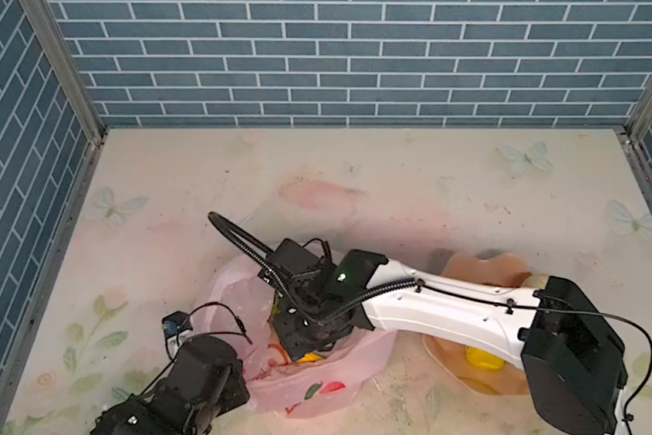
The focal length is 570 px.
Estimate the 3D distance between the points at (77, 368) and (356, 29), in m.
0.758
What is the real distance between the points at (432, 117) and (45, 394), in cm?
89.1
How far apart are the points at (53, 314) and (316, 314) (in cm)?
57.5
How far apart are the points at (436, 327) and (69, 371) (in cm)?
63.7
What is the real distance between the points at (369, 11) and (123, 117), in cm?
59.6
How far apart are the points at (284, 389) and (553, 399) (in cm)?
42.1
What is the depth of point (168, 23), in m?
1.071
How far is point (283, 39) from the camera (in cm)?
109.6
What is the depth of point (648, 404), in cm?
88.1
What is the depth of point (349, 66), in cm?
114.5
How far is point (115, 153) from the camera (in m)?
1.207
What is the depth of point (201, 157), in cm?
119.5
